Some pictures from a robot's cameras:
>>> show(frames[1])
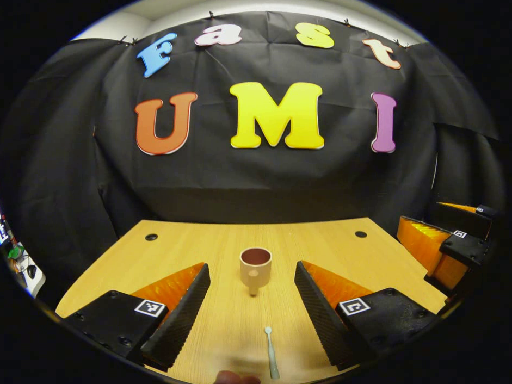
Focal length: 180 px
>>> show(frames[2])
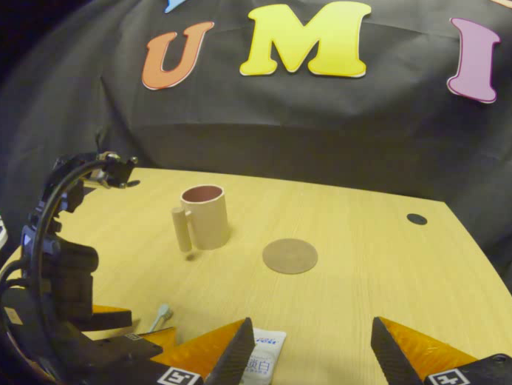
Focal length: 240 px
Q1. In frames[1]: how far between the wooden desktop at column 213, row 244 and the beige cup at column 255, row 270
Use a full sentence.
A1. Measured in 3D, the distance from the wooden desktop at column 213, row 244 to the beige cup at column 255, row 270 is 24.9 cm.

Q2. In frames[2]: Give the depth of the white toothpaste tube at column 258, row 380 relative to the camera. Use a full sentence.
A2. The distance between the lens and the white toothpaste tube at column 258, row 380 is 16.4 cm.

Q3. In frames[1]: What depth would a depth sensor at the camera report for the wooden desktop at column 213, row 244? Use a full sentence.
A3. From the lens, the wooden desktop at column 213, row 244 is about 51.6 cm away.

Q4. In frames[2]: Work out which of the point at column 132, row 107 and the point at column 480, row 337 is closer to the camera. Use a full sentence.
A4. Of the point at column 132, row 107 and the point at column 480, row 337, nearest the camera position is the point at column 480, row 337.

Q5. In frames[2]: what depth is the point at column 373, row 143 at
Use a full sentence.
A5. The distance between the lens and the point at column 373, row 143 is 53.5 cm.

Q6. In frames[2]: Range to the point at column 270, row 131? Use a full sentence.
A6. From the lens, the point at column 270, row 131 is about 61.8 cm away.

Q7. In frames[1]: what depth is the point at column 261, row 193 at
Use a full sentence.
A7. The point at column 261, row 193 appears at a camera distance of 62.3 cm.

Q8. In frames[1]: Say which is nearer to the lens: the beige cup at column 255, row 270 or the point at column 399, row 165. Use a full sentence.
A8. Of the two, the beige cup at column 255, row 270 and the point at column 399, row 165, the one nearest the camera is the beige cup at column 255, row 270.

